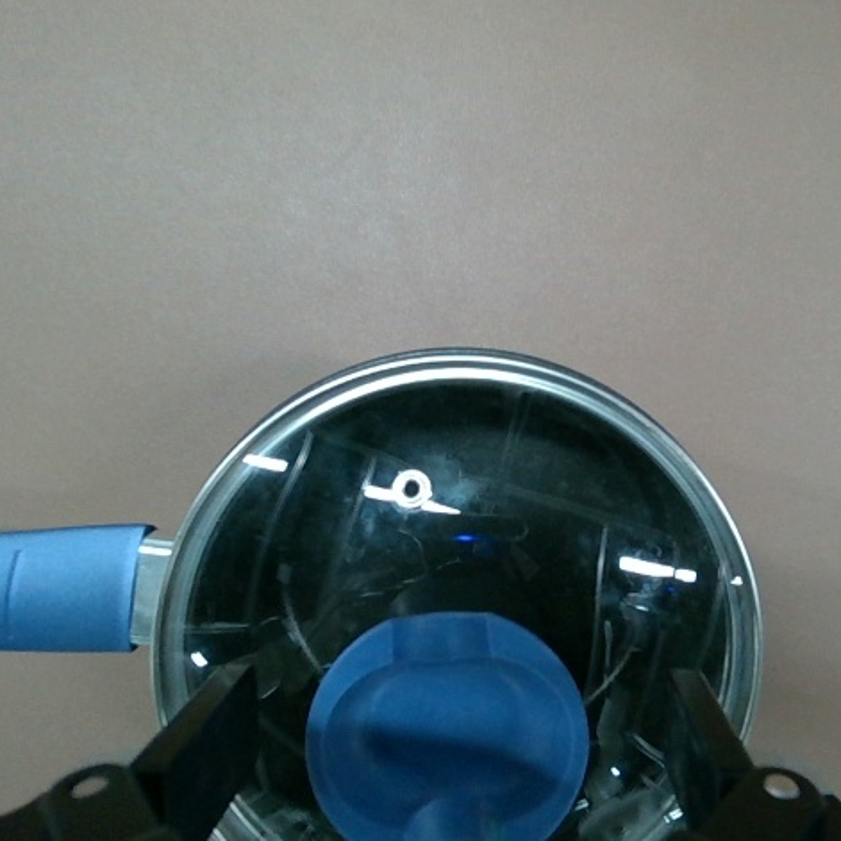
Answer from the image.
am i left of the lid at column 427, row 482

no

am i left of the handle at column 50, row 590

no

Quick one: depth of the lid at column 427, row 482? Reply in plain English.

The lid at column 427, row 482 sits about 18.3 cm away.

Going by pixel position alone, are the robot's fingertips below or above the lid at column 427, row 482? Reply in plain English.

In the 2D image, the robot's fingertips are below the lid at column 427, row 482.

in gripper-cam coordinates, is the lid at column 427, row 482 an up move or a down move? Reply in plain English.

It has to go up to point at the lid at column 427, row 482.

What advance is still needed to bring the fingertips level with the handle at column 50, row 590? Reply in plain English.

Roughly 3.1 cm.

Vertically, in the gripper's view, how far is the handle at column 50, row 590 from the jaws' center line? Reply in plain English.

Roughly 1.1 cm up.

